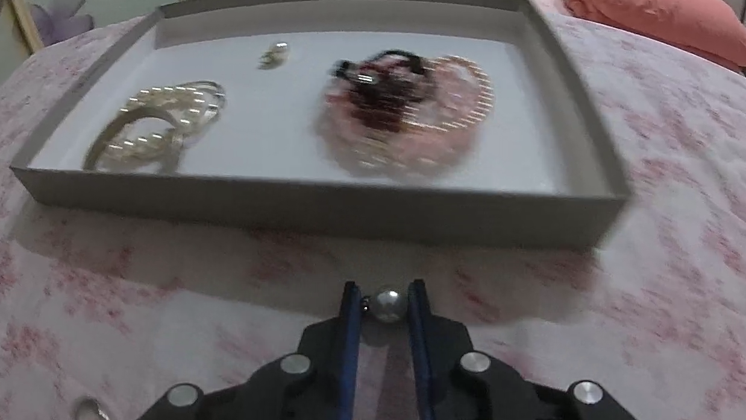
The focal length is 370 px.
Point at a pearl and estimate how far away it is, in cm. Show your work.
Position in the image: (387, 303)
Opposite edges: (388, 286), (388, 323)
Size in the image = 323 - 286 = 37 px
True size ≈ 1.3 cm
Distance = focal length × true size / size in the image = 370 × 1.3 / 37 = 13.0 cm
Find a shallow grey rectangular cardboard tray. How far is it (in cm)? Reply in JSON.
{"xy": [421, 213], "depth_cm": 12.7}
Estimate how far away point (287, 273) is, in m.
0.137
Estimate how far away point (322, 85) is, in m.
0.213
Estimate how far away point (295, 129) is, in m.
0.188
